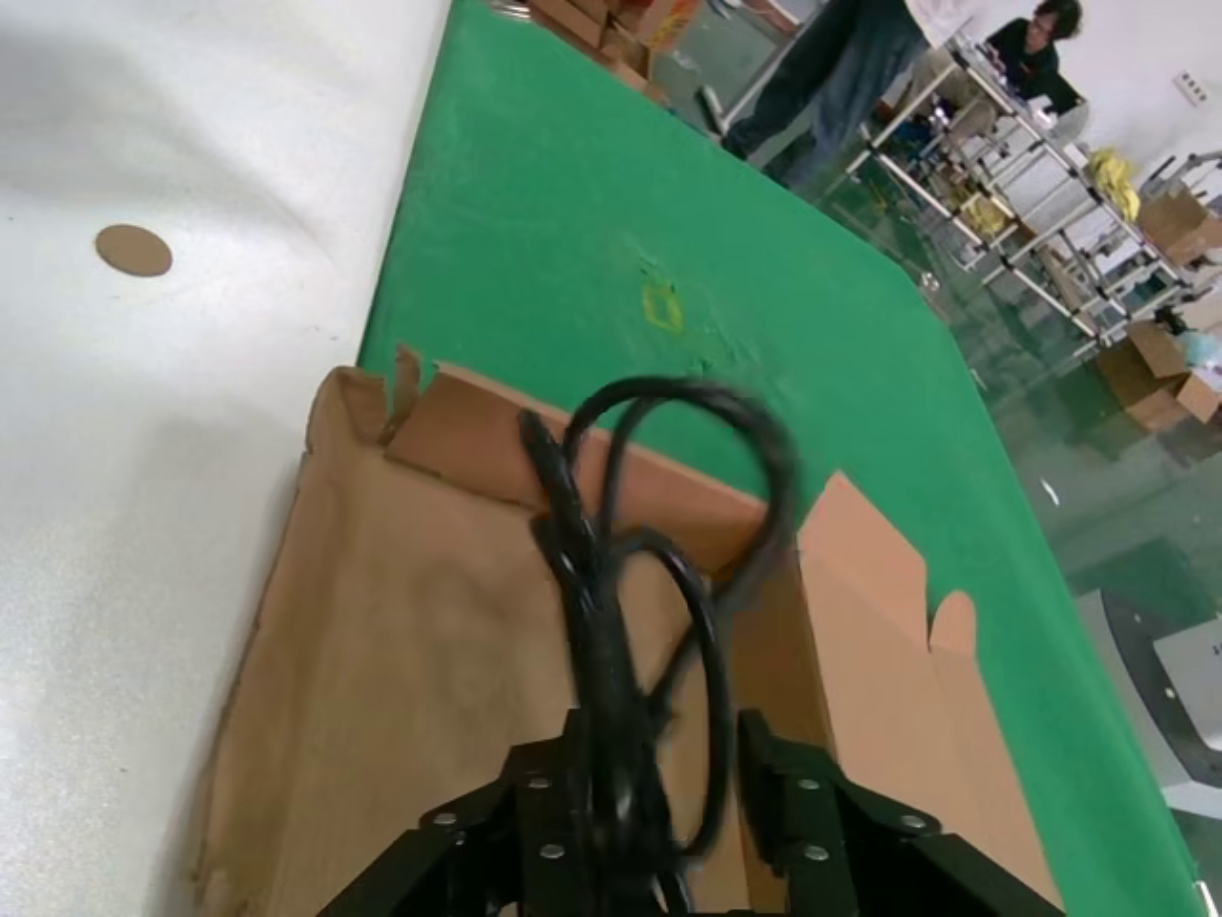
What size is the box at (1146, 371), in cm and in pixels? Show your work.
Real size: about 59.9 cm
Edge pixels: (1122, 340), (1183, 419)
Size in pixels = sqrt((1183 - 1122)^2 + (419 - 340)^2) = 100 px
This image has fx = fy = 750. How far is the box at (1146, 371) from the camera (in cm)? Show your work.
Depth = focal length * real size / size in pixels = 750 * 59.9 / 100 = 449.2 cm
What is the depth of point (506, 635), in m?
0.28
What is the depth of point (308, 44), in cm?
42.8
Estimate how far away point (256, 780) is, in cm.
18.5
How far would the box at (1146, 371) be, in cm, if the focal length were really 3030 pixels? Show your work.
Depth = focal length * real size / size in pixels = 3030 * 59.9 / 100 = 1815.0 cm
